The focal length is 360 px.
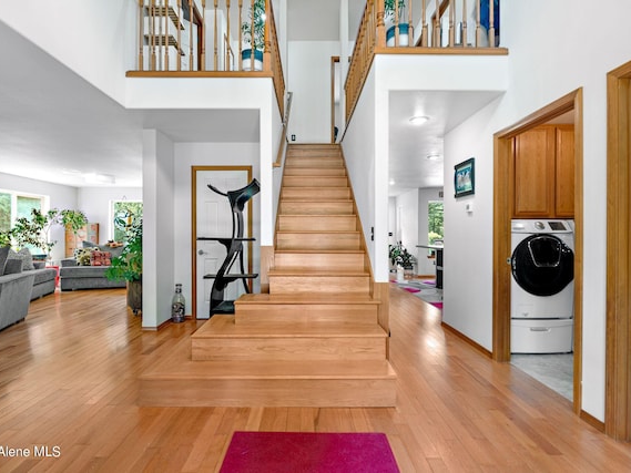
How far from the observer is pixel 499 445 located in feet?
6.32

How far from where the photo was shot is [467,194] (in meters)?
3.66

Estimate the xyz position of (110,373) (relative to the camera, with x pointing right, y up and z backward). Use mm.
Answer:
(-1642, -1099, -2799)

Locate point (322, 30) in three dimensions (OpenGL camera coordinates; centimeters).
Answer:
(11, 380, -659)

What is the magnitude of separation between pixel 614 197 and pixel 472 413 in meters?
1.49

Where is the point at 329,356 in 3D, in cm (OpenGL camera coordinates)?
(10, -85, -254)

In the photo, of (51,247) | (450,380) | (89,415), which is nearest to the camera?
(89,415)

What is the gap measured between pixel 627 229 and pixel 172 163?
14.8 ft

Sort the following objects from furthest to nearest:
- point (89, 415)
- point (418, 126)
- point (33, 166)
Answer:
1. point (33, 166)
2. point (418, 126)
3. point (89, 415)

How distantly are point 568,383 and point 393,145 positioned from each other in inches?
126

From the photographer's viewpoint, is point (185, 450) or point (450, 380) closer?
point (185, 450)

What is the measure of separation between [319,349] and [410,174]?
5346 millimetres

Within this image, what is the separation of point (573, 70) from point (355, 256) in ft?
6.95

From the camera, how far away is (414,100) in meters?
3.15

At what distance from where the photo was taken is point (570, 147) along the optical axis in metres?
3.40

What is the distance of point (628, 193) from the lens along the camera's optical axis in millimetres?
1969

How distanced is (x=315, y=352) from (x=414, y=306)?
11.1 feet

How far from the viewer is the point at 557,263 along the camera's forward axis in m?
3.32

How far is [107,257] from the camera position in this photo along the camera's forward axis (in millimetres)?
6888

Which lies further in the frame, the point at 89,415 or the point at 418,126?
the point at 418,126

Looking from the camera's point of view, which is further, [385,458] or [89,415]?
[89,415]

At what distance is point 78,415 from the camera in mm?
2147

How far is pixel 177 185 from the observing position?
4.67m
